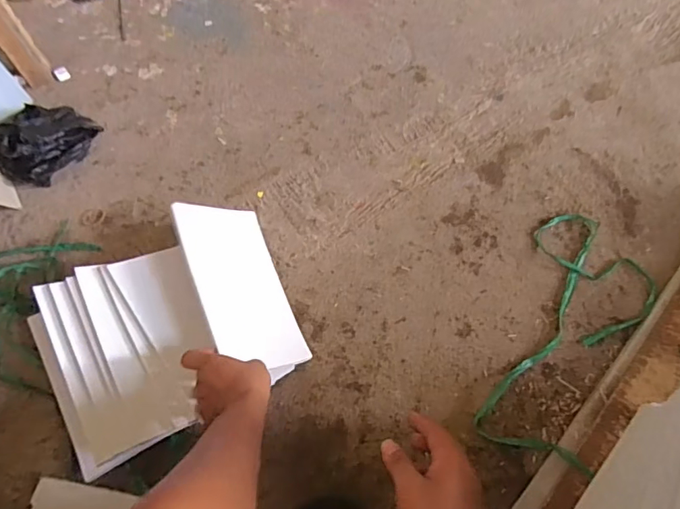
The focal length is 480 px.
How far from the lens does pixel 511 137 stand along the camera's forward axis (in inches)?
36.23

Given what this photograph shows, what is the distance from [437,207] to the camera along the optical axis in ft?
2.856

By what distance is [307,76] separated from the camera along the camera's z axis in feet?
3.428

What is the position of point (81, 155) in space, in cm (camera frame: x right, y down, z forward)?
(-50.8, -19.9, 97.4)

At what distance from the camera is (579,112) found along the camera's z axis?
36.84 inches

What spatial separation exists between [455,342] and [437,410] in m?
0.109

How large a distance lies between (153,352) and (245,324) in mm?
132

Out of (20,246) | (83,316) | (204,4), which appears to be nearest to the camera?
(83,316)

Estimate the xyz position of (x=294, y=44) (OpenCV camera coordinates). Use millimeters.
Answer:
(-105, -492, 1095)

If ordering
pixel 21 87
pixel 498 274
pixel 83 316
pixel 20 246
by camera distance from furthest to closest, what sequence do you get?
pixel 21 87
pixel 20 246
pixel 498 274
pixel 83 316

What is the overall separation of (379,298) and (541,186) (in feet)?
1.236

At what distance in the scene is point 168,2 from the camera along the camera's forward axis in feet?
3.915

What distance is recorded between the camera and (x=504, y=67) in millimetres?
1021

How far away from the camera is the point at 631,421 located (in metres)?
0.639

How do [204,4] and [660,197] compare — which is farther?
[204,4]

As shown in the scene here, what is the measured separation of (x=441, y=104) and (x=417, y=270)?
1.300 feet

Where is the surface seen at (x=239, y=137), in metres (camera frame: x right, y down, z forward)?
(-0.206, -0.244, 0.987)

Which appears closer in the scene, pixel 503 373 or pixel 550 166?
pixel 503 373

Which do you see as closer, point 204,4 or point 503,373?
point 503,373

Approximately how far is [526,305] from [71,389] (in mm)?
680

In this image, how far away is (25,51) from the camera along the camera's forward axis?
3.313ft

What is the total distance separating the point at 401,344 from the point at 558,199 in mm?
400

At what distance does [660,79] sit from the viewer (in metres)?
0.957
